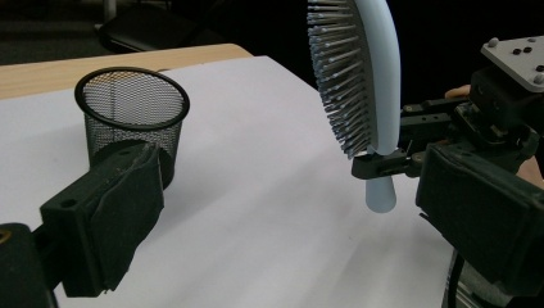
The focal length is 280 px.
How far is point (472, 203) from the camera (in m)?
0.073
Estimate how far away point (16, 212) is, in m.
0.232
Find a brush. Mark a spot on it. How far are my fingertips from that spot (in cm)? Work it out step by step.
Where the fingertips would meet: pixel (296, 159), depth ≈ 11.2 cm
Brush: pixel (352, 34), depth ≈ 14.9 cm
Ahead = object depth - fingertip depth = 14.9 - 11.2 = 3.7 cm
Right of the fingertips ≈ 3.3 cm
Down from the fingertips ≈ -6.6 cm
Straight-line distance = √(ahead² + right² + down²) = √(3.7² + 3.3² + (-6.6)²) = 8.3 cm
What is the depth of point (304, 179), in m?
0.388
